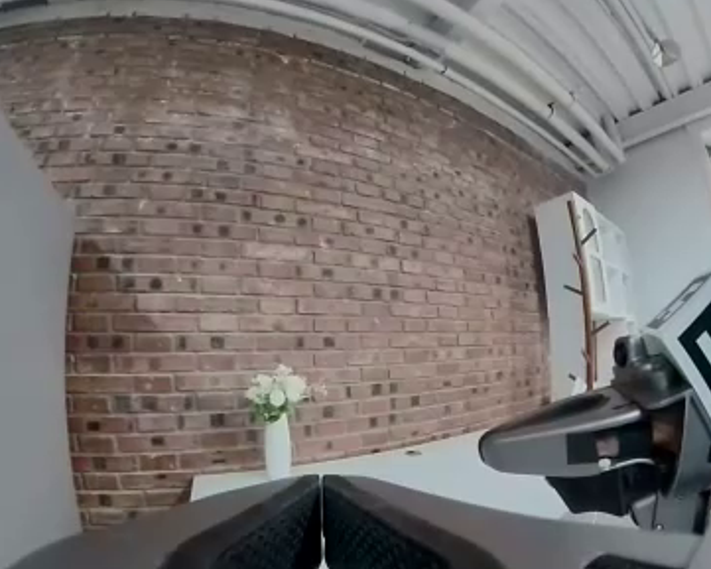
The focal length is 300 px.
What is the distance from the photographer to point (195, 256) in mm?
848

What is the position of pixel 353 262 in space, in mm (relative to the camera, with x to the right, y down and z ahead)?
(-7, -81, 1114)

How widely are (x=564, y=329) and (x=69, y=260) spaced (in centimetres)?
222.3

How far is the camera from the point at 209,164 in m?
0.934

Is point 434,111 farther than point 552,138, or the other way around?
point 552,138

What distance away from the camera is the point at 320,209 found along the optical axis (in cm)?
109.7

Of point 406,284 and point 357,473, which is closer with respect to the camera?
point 357,473

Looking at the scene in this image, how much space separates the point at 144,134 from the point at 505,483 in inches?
62.92

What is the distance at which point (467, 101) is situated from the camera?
180.3cm

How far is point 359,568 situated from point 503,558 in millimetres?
50

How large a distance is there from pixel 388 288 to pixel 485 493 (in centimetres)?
77.4

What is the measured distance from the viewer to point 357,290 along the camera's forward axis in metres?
1.096

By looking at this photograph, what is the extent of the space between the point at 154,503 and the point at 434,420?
42.14 inches

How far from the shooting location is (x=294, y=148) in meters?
1.108

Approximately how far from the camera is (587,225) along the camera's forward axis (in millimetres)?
1621

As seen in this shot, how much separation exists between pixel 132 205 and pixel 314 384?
0.827 metres

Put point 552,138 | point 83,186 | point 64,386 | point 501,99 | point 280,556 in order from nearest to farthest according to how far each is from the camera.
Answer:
point 280,556 < point 64,386 < point 83,186 < point 501,99 < point 552,138

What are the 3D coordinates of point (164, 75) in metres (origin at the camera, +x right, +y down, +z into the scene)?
(-0.702, -0.841, 0.925)

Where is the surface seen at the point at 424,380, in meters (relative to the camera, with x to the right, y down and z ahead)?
(0.286, 0.386, 1.161)

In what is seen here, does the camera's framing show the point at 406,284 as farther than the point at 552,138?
No

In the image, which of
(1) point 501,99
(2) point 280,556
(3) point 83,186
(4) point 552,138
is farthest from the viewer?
(4) point 552,138

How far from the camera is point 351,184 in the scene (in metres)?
1.196

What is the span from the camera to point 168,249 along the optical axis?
2.668 feet
